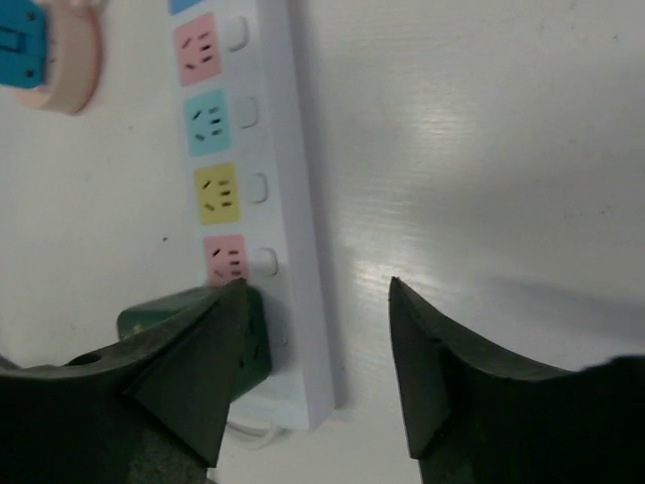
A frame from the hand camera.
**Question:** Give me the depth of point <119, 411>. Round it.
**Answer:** 0.06 metres.

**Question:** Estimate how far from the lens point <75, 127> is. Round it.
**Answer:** 0.35 metres.

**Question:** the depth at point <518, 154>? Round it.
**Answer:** 0.18 metres.

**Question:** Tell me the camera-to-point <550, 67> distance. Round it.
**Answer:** 0.17 metres.

